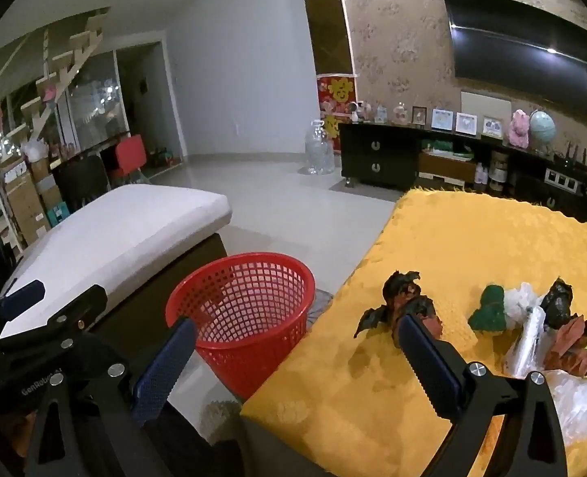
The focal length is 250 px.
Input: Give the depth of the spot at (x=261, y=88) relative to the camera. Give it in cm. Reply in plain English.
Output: Roughly 215 centimeters from the viewpoint.
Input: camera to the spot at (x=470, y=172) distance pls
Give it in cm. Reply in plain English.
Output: It's about 113 centimeters away.
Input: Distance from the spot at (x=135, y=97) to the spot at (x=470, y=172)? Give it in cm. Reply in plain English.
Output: Just about 527 centimeters.
